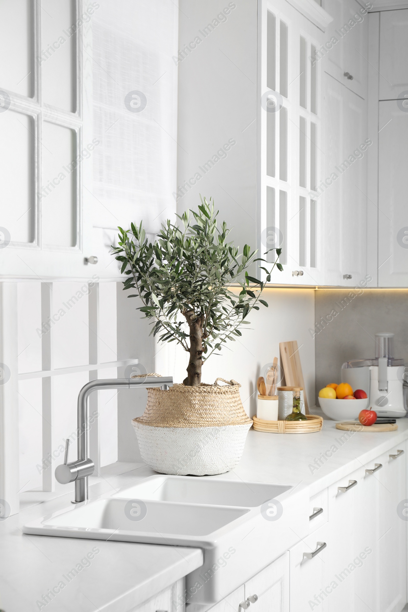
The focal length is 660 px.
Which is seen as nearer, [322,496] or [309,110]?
[322,496]

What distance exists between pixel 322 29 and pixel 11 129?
1.82 meters

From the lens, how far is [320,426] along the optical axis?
2.83 m

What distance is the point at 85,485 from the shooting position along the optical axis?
174cm

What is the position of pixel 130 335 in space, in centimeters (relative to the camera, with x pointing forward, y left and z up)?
(227, 25, -10)

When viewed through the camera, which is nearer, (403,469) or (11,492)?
(11,492)

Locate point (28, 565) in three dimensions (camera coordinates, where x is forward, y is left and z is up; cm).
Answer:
(129, 34, -51)

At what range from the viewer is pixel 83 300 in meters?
3.64

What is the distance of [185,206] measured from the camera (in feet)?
7.75

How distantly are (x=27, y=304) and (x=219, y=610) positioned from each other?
2.21m

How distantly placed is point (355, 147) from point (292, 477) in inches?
71.9

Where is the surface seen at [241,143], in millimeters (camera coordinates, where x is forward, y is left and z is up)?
(2312, -131, 569)

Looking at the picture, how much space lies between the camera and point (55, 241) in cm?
162

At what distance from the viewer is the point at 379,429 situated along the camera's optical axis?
9.29 ft

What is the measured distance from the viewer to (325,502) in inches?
82.1

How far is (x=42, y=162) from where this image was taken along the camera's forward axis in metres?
1.58

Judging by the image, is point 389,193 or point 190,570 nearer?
point 190,570

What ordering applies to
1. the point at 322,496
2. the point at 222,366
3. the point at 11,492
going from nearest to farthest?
the point at 11,492
the point at 322,496
the point at 222,366

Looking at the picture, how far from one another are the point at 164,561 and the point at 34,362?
2.18m

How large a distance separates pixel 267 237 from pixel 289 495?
96 cm

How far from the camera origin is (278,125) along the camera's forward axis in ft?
7.88

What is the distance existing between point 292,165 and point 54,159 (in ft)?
3.82

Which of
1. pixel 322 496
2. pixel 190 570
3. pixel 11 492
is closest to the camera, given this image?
pixel 190 570
